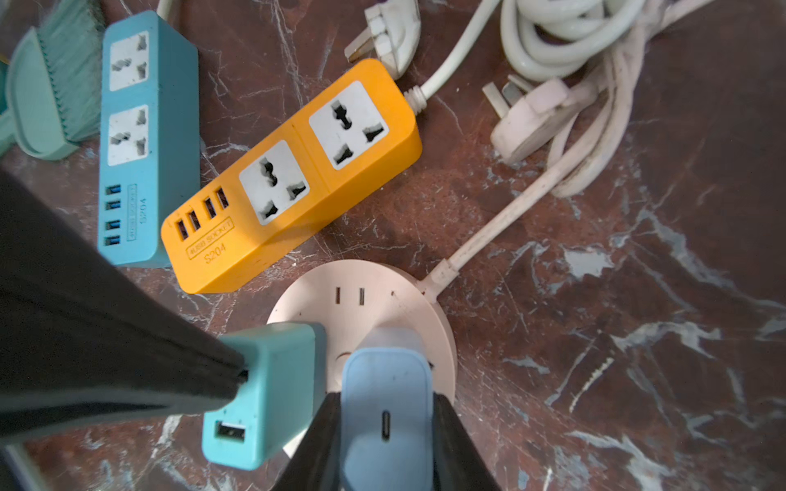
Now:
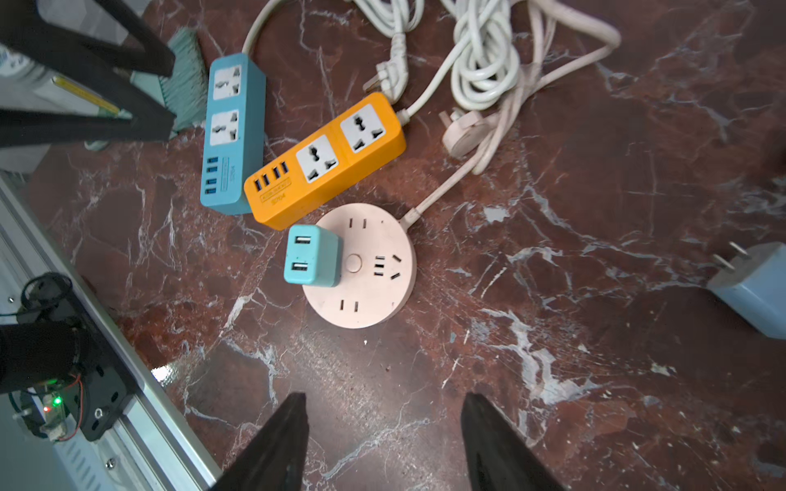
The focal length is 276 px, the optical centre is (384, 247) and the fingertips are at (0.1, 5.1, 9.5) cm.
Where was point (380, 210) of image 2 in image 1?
[387, 271]
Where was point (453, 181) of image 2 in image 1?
[516, 213]
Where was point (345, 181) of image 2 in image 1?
[324, 216]
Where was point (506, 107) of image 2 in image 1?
[622, 66]
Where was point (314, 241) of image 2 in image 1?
[256, 377]
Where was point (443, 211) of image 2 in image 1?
[491, 258]
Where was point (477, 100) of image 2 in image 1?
[555, 59]
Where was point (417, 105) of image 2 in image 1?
[440, 77]
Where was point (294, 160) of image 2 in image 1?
[236, 186]
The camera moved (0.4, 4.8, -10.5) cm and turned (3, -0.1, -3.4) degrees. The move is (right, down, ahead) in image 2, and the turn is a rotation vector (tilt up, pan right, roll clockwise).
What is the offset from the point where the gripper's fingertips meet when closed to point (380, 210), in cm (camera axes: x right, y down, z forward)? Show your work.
In image 1: (387, 271)
Lens distortion: small
Without the rotation = (387, 271) rotated by (-3, 0.1, 3.4) degrees = (386, 286)
Disparity in y = 286 - 210 = 76 px
Pixels from centre = 286 - 247 = 39 px
Depth = (focal length * move down - pixels from centre * move ahead) / disparity = (276 * 4.8 - 39 * (-10.5)) / 76 = (1324.8 - (-409.5)) / 76 = 1734.3 / 76 = 22.8 cm
Right of the camera: about -0.3 cm
Down from the camera: about -2.8 cm
Offset = (right, down, depth) - fingertips = (-0.3, -2.8, 22.8) - (0.1, 5.1, 9.5) = (-0.4, -7.9, 13.3) cm
If I closed now, would that point be between the fingertips? no
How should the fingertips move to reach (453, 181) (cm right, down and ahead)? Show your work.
In image 1: (516, 213)
Lens distortion: small
Without the rotation = (516, 213) rotated by (-3, 0.1, 3.4) degrees = (517, 235)
Disparity in x = 517 - 453 = 64 px
Pixels from centre = 517 - 384 = 133 px
Depth = (focal length * move right - pixels from centre * move ahead) / disparity = (276 * 0.4 - 133 * (-10.5)) / 64 = (110.4 - (-1396.5)) / 64 = 1506.9 / 64 = 23.5 cm
Right of the camera: about 5.9 cm
Down from the camera: about -5.3 cm
Offset = (right, down, depth) - fingertips = (5.9, -5.3, 23.5) - (0.1, 5.1, 9.5) = (5.8, -10.4, 14.0) cm
If I closed now, would that point be between the fingertips? no
